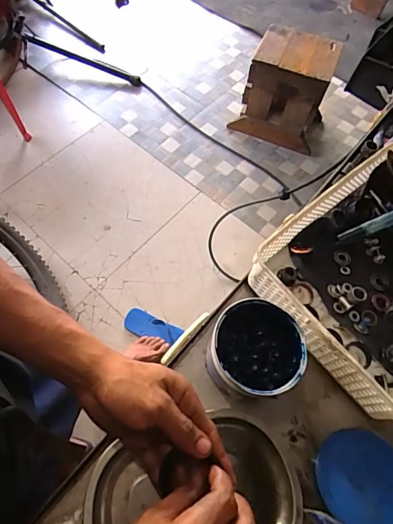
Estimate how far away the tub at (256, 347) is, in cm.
47.9
